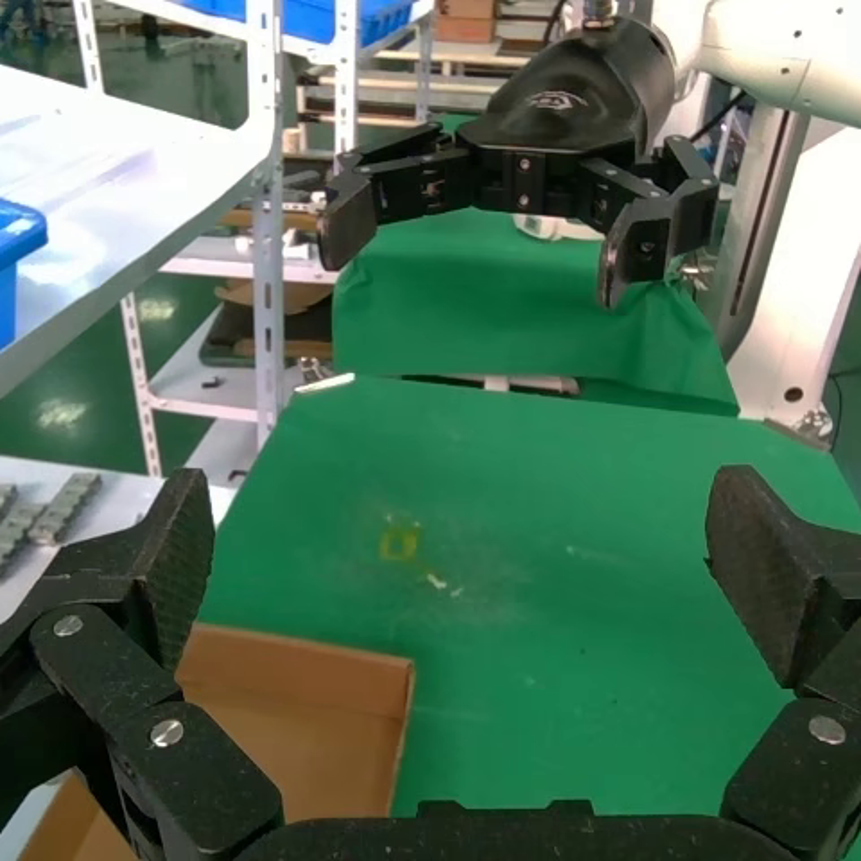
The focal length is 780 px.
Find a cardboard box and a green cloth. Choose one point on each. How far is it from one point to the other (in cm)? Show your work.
Cardboard box: pixel (309, 700), depth ≈ 53.8 cm
Green cloth: pixel (467, 296), depth ≈ 136.4 cm
Gap across the image ≈ 46.5 cm
Depth gap = 136.4 - 53.8 = 82.6 cm
Straight-line distance = √(gap across the image² + depth gap²) = √(46.5² + 82.6²) = 94.8 cm
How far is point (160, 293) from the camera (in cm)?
283.8
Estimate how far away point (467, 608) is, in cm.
62.3
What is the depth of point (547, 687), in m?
0.563
